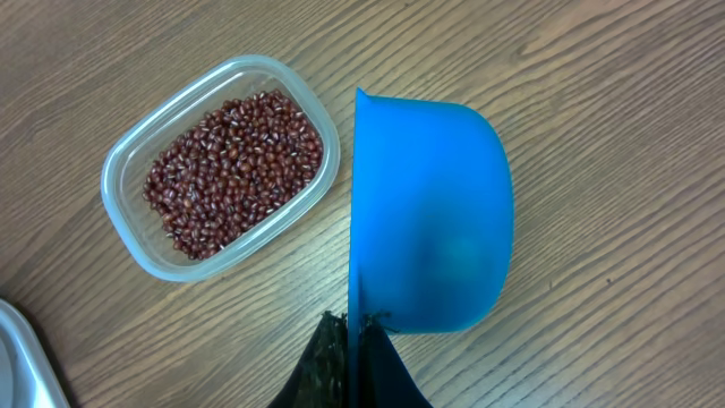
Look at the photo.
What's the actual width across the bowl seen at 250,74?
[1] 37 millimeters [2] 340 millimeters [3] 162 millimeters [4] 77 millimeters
3
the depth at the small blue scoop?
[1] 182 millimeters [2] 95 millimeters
2
